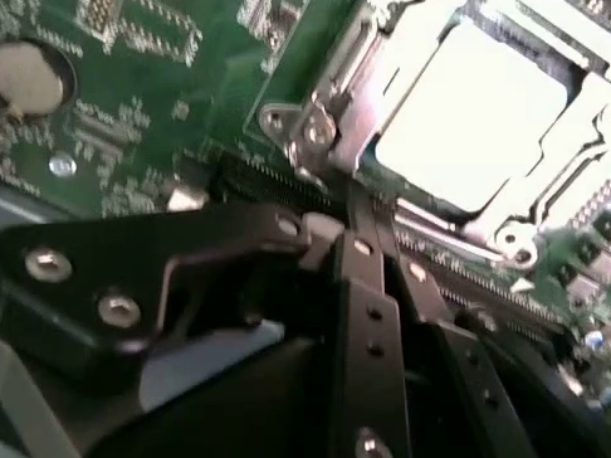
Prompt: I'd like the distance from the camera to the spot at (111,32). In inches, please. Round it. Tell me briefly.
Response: Relative to the camera, the spot at (111,32) sits at a depth of 5 in.

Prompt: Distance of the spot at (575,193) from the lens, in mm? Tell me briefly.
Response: The spot at (575,193) lies at roughly 152 mm from the camera.

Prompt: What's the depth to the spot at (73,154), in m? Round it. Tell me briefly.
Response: The spot at (73,154) is at a depth of 0.16 m.

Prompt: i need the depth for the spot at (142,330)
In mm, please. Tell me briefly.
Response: The range from the camera to the spot at (142,330) is 71 mm.

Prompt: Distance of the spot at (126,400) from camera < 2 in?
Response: No

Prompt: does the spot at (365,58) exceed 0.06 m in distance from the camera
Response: Yes

